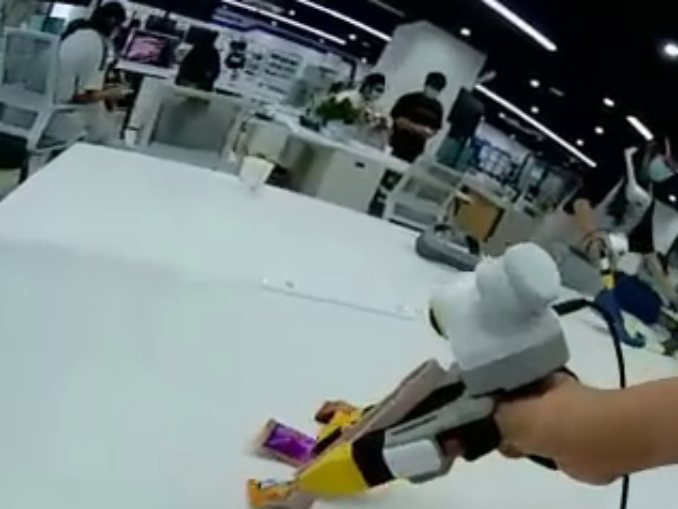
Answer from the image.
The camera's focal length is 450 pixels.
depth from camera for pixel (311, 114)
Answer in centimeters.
342.7 cm
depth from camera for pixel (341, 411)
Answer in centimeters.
40.6 cm
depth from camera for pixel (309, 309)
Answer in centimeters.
61.6 cm
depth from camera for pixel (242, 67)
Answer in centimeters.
592.6 cm
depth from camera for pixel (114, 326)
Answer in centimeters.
42.3 cm
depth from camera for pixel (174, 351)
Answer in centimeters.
42.2 cm
